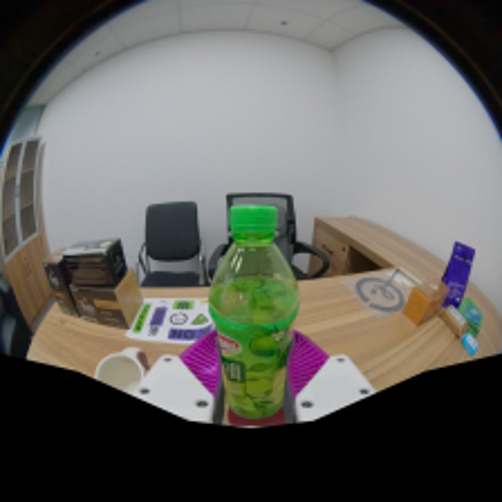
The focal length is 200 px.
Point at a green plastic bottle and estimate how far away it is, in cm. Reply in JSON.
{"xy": [254, 314], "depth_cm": 9.1}
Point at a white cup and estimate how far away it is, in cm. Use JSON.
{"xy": [117, 370], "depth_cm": 17.0}
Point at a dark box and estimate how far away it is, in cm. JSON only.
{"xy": [90, 274], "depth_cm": 26.4}
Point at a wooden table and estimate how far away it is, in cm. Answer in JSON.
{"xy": [359, 337], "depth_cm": 30.9}
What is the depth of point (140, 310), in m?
0.37
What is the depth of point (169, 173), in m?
1.33
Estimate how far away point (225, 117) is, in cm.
124.1
